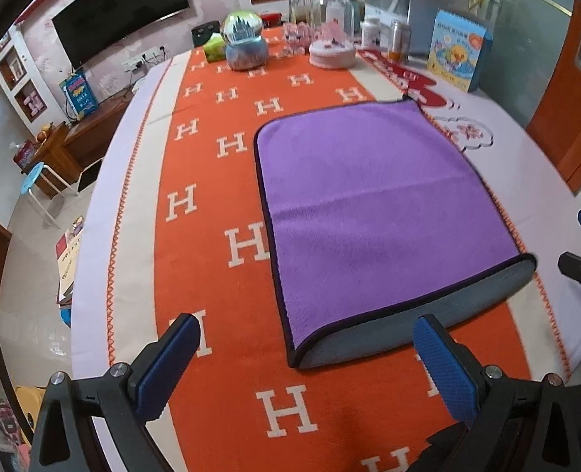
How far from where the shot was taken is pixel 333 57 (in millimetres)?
437

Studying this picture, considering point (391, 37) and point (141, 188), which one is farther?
point (391, 37)

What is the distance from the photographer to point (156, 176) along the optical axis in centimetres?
35.2

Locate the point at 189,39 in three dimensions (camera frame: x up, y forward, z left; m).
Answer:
(1.576, 1.476, 0.829)

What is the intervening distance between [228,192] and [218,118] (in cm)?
18.5

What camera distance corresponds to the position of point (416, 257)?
0.237 m

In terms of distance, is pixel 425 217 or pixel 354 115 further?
pixel 354 115

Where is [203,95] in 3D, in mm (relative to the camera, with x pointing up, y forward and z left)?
(299, 464, 188)

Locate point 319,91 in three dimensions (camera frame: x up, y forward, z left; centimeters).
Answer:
(26.5, 41.4, -5.0)

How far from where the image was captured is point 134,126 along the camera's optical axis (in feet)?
1.493

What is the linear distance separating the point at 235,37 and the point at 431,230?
1.834ft

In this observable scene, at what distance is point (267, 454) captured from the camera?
164 millimetres

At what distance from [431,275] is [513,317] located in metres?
0.120

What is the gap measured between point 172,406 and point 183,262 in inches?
6.24

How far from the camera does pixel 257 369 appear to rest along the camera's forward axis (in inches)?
8.16

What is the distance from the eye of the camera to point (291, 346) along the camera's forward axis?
21.1cm

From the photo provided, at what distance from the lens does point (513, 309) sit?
0.635 ft

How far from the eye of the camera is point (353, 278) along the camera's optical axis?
0.771ft

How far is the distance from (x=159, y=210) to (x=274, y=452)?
314mm

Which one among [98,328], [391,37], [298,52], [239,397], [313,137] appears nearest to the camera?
[239,397]

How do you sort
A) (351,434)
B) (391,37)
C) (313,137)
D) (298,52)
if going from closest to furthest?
(351,434) → (313,137) → (391,37) → (298,52)

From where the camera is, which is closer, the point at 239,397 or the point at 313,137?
the point at 239,397

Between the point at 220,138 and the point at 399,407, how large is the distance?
41.8 centimetres
